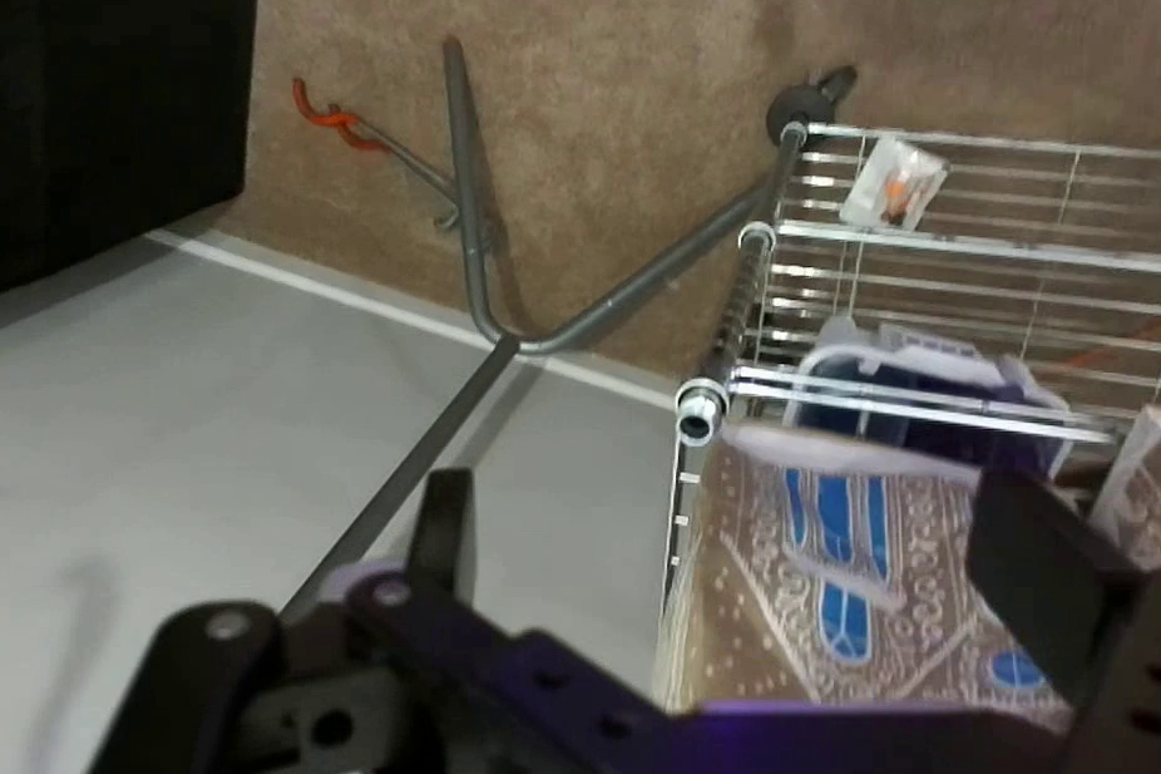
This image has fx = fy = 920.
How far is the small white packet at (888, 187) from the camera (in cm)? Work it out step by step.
Actual span ~ 9.2 cm
Edge pixels: (859, 172), (926, 207)
Span in pixels = sqrt((926 - 859)**2 + (207 - 172)**2) = 76 px
Distance from the camera = focal length * actual span / span in pixels = 920 * 9.2 / 76 = 111.4 cm
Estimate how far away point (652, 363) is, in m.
1.558
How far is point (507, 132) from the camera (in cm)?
147.5
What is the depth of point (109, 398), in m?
1.233
